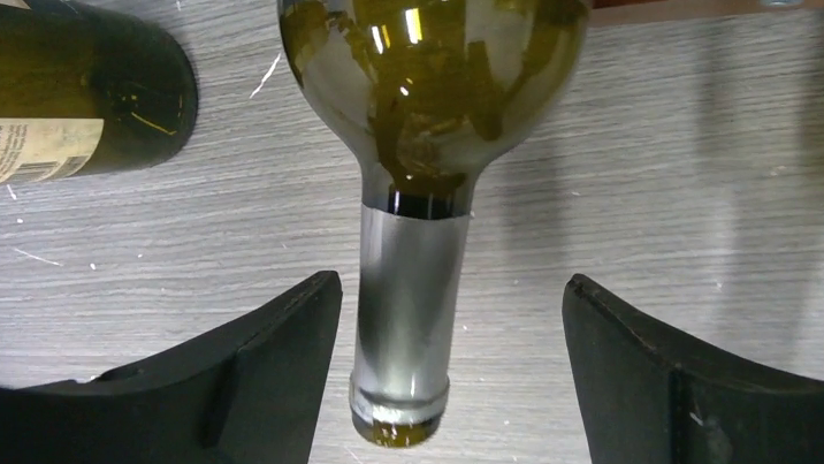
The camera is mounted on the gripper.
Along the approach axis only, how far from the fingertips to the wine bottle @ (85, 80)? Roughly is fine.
roughly 8 centimeters
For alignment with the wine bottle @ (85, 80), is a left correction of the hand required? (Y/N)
Y
